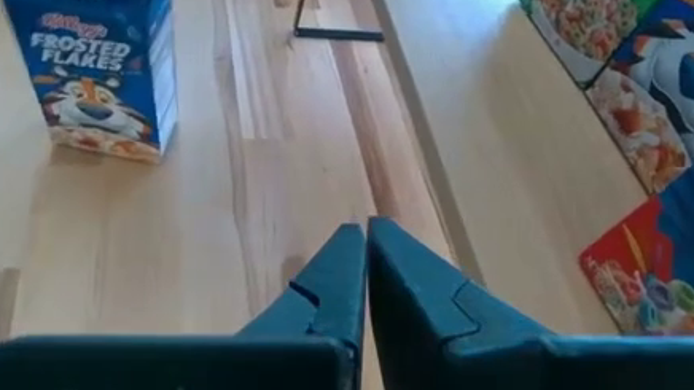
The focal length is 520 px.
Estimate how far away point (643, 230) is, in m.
0.165
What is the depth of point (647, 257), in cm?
16.5
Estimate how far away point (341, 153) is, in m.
0.387
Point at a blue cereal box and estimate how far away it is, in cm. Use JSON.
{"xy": [94, 31], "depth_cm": 26.5}
